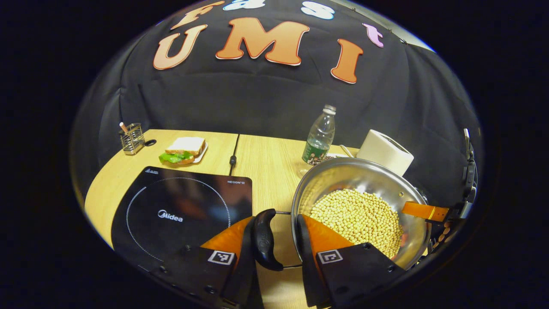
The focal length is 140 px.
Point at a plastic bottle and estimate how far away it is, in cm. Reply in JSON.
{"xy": [319, 137], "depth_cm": 29.9}
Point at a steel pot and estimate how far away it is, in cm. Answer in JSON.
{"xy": [343, 176], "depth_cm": 24.5}
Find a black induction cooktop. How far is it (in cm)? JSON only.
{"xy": [180, 210], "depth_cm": 15.9}
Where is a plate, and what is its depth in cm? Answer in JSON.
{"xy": [199, 158], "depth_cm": 34.3}
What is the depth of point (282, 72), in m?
0.43
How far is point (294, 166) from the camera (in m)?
0.40
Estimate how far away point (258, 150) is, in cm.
45.2
